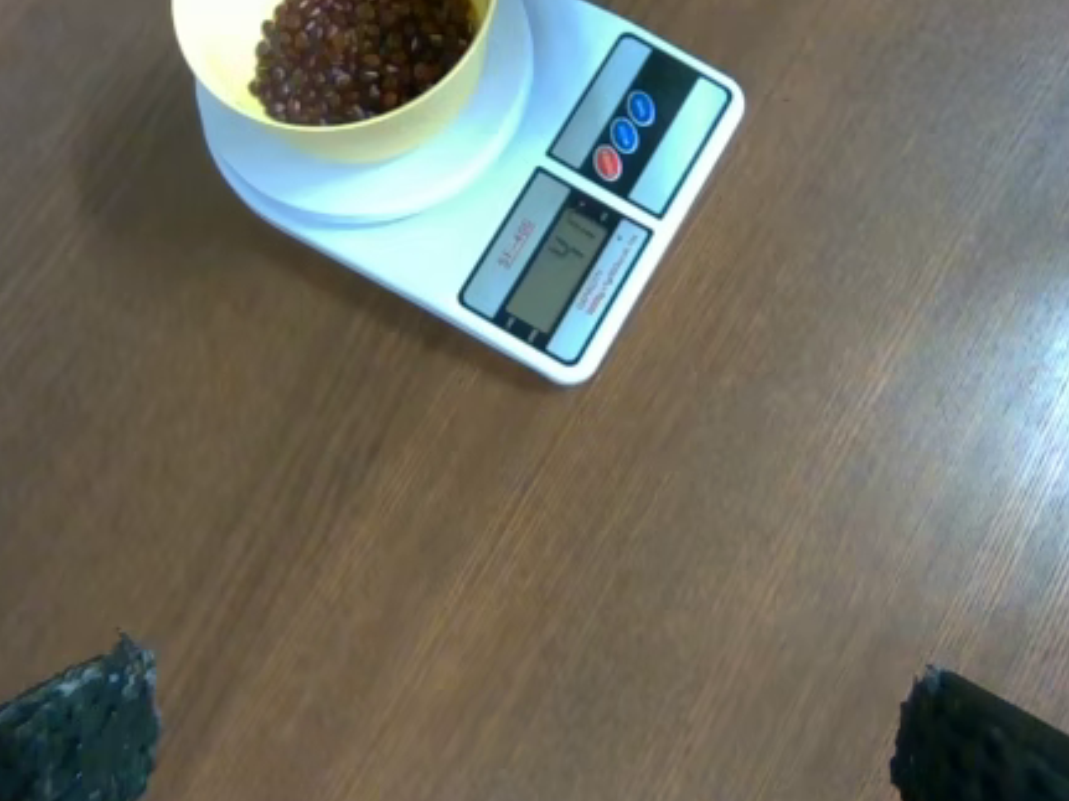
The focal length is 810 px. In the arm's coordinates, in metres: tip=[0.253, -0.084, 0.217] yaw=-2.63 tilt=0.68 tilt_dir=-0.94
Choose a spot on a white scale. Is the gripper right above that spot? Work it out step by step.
White scale: pixel (514, 224)
Spot straight below the gripper: (589, 634)
Error right in the picture ≈ -0.030 m
Error up in the picture ≈ 0.164 m
Picture right, in the arm's axes = (cos(yaw), sin(yaw)) = (cos(-2.63), sin(-2.63)) = (-0.872, -0.490)
Picture up, in the arm's axes = (-sin(yaw), cos(yaw)) = (0.490, -0.872)
Move = error right * picture right + error up * picture up = -0.030 * (-0.872, -0.490) + 0.164 * (0.490, -0.872) = (0.107, -0.128) m
Goal = tip + move = (0.253, -0.084) + (0.107, -0.128) = (0.360, -0.212) m
Distance to move = sqrt(0.107^2 + (-0.128)^2) = 0.167 m
Lined up (within 0.02 m)? 0.167 >= 0.02, so no
